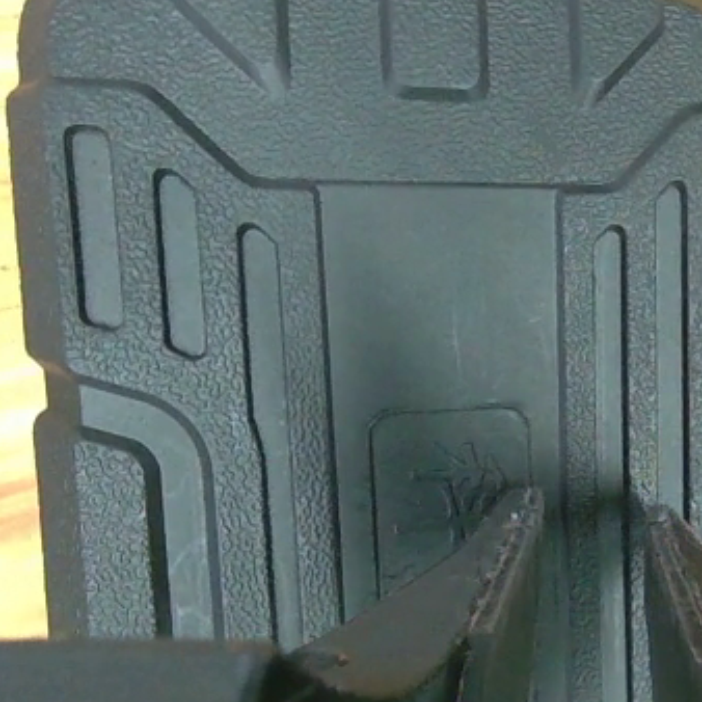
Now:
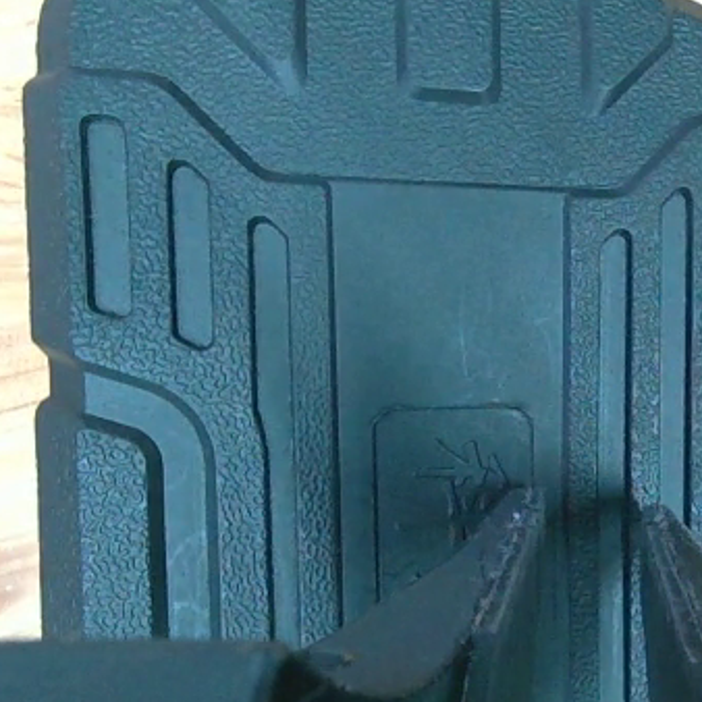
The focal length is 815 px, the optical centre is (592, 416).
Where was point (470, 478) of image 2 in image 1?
moved
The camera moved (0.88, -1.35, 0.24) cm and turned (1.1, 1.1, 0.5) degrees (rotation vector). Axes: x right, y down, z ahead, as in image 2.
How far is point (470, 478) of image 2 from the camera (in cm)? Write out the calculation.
In image 1: it moved, so can't triangulate
Depth by eye ≈ 14.3 cm
